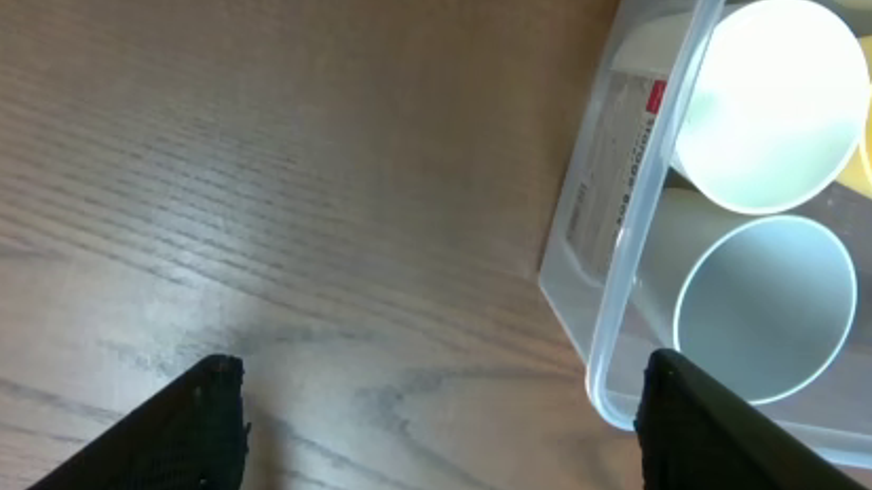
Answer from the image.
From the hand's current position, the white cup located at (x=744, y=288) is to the right.
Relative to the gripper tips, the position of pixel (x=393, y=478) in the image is lower.
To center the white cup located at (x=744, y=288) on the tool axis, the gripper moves 13.5 cm right and 11.0 cm down.
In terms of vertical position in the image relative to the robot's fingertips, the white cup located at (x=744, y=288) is further up.
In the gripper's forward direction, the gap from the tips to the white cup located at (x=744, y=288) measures 16.4 cm.
